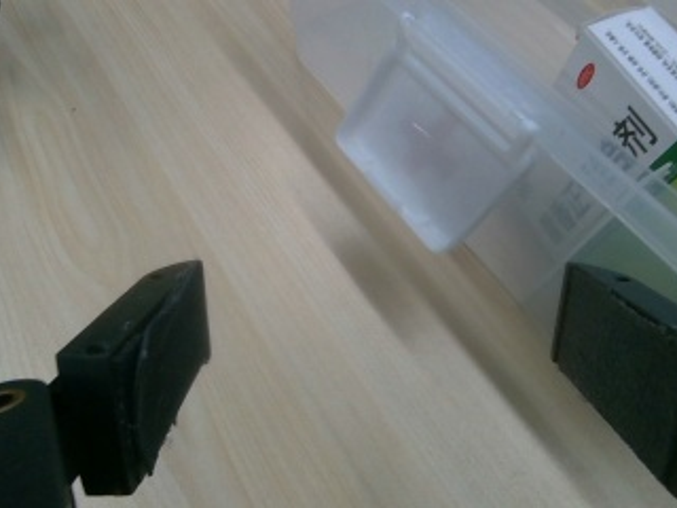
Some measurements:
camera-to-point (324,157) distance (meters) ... 0.247
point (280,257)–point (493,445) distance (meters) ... 0.124
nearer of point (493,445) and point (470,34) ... point (470,34)
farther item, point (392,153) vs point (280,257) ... point (280,257)
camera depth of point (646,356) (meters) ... 0.073
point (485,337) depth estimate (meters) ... 0.204
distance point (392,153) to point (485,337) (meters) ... 0.093
